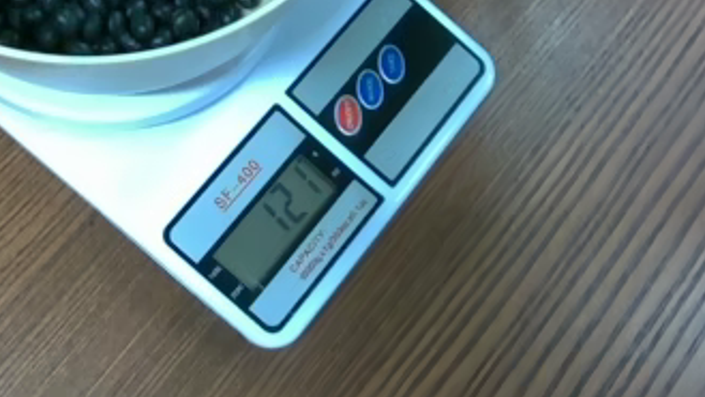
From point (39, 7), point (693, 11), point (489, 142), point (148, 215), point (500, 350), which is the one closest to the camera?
point (39, 7)

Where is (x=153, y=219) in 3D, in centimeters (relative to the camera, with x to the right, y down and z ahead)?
(-7.3, 0.8, 24.6)

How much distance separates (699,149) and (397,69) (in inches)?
5.69

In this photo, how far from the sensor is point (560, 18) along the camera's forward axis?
33.2 centimetres

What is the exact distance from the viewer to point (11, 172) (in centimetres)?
25.8

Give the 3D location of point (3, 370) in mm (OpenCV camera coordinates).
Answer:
(-129, 64, 241)

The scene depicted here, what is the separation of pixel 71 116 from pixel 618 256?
0.228 meters

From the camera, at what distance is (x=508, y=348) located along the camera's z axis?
0.290 m

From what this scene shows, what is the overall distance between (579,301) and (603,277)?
1.5cm

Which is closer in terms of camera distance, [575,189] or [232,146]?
[232,146]

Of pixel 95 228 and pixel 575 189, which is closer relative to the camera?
pixel 95 228

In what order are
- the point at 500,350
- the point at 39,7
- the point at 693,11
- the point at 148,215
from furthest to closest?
the point at 693,11, the point at 500,350, the point at 148,215, the point at 39,7

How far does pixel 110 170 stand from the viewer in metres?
0.245

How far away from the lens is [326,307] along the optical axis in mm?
276

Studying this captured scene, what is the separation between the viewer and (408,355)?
28.0 cm

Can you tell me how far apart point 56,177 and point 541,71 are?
0.213 m

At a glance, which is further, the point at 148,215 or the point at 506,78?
the point at 506,78

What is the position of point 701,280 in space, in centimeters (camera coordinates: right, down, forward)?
(14.4, 3.4, 31.7)

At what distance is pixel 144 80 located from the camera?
7.79 inches

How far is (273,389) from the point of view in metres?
0.264

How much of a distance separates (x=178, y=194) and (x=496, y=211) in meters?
0.133

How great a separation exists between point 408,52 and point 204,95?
88mm

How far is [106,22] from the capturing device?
0.227m
